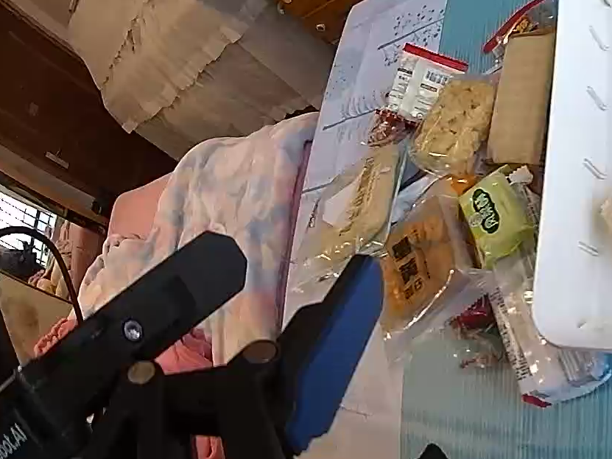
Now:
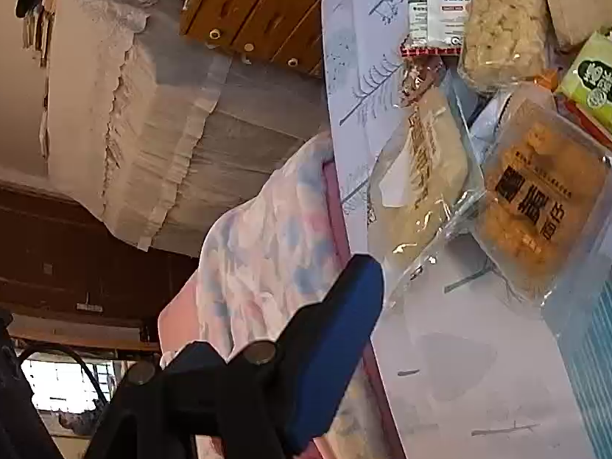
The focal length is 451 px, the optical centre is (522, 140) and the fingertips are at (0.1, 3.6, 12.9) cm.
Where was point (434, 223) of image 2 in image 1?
[347, 251]
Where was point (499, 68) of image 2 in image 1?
[435, 158]
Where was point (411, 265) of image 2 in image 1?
[323, 271]
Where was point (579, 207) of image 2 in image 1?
[431, 287]
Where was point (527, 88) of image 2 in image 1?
[444, 185]
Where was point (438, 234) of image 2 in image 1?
[347, 259]
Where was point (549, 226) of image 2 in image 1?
[410, 290]
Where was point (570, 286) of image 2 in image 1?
[412, 334]
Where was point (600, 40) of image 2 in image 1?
[498, 177]
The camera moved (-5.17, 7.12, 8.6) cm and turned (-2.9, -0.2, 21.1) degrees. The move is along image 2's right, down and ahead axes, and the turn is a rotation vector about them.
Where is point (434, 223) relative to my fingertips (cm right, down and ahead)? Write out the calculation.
Match in image 1: (347, 251)
Lens distortion: too large to triangulate
Depth by eye ≈ 27.3 cm
Right of the camera ≈ -5.5 cm
Down from the camera ≈ 5.2 cm
Offset = (right, down, depth) - fingertips = (-5.5, 5.2, 27.3) - (0.1, 3.6, 12.9) = (-5.6, 1.6, 14.4) cm
Is that point where the fingertips would close? no
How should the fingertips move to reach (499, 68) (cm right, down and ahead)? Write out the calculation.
Match in image 1: (435, 158)
Lens distortion: small
Without the rotation = (435, 158) rotated by (2.9, 0.2, -21.1) degrees = (445, 165)
Disparity in y = 165 - 68 = 97 px
Pixels from centre = 165 - 140 = 25 px
Depth = (focal length × move down - pixels from centre × move ahead) / disparity = (451 × 7.12 - 25 × 8.6) / 97 = (3211.12 - 215) / 97 = 2996.12 / 97 = 30.9 cm
Right of the camera = (x - centre x) × depth / focal length = (499 - 522) × 30.9 / 451 = -1.6 cm
Down from the camera = (y - centre y) × depth / focal length = (68 - 140) × 30.9 / 451 = -4.9 cm
Offset = (right, down, depth) - fingertips = (-1.6, -4.9, 30.9) - (0.1, 3.6, 12.9) = (-1.7, -8.5, 18.0) cm
Is that point where the fingertips would close? no
